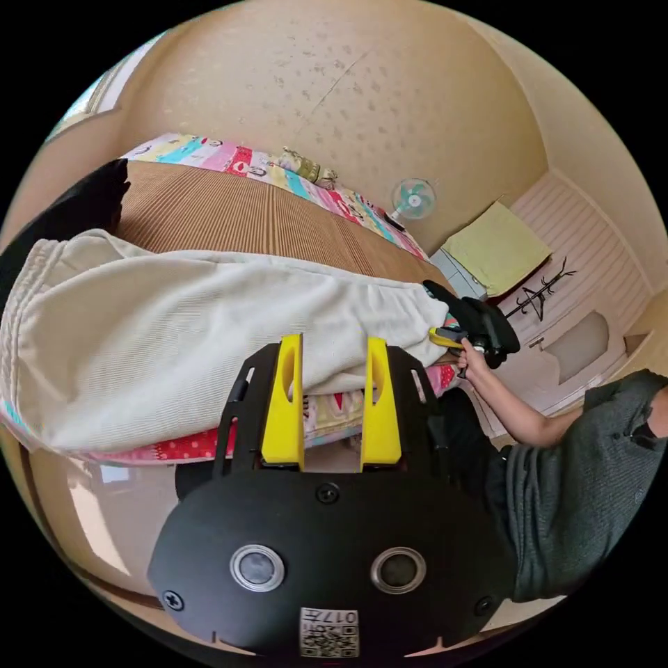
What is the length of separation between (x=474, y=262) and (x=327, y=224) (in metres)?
2.202

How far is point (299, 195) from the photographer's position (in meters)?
0.836

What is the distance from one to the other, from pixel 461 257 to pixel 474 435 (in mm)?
2421

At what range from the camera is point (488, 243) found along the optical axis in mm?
1862

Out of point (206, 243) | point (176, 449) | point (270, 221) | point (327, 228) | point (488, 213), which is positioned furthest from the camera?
point (488, 213)

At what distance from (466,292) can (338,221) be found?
1.982 metres

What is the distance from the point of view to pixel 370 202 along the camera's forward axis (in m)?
1.623

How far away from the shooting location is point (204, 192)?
45.3 cm

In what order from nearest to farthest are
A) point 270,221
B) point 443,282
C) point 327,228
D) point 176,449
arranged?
point 176,449
point 270,221
point 327,228
point 443,282

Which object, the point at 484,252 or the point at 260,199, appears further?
the point at 484,252

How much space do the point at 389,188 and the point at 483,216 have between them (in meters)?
1.495

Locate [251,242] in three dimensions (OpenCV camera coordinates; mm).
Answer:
(-228, -262, 451)

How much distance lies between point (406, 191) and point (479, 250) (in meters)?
1.329

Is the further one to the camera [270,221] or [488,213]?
[488,213]

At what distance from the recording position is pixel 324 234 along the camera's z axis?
71.9 centimetres

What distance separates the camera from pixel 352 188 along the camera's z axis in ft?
5.015

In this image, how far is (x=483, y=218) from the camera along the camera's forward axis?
1882 millimetres

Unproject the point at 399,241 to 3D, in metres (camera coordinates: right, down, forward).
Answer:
(0.470, -0.767, 1.342)

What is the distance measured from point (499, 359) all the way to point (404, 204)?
154.2cm

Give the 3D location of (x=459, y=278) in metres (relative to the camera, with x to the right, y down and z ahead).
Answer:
(1.563, -0.804, 2.150)

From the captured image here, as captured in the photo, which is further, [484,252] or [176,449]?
[484,252]

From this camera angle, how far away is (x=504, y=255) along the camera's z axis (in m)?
1.737

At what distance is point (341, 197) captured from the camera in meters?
1.256
